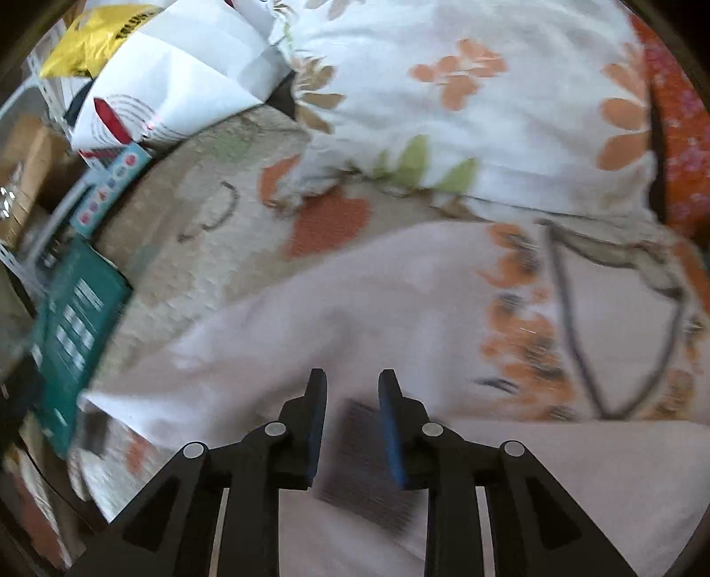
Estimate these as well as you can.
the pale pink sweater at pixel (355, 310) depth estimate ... 215 millimeters.
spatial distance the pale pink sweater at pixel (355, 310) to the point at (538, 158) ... 202 millimeters.
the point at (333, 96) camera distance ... 221 millimeters.
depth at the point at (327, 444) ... 168 millimeters.
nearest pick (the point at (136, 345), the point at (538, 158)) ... The point at (538, 158).
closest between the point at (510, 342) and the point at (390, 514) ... The point at (390, 514).
